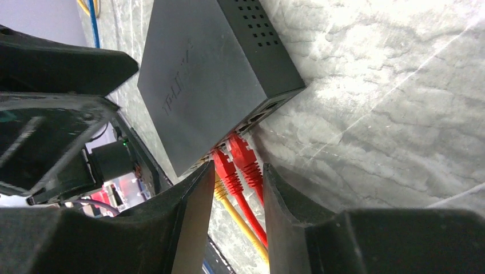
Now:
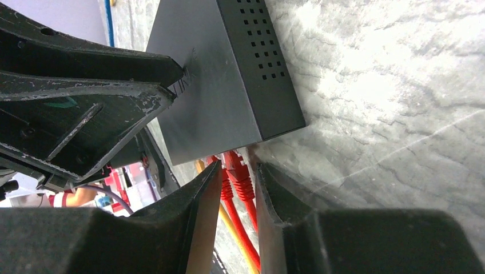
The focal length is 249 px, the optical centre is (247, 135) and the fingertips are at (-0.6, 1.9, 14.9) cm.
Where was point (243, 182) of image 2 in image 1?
[250, 167]
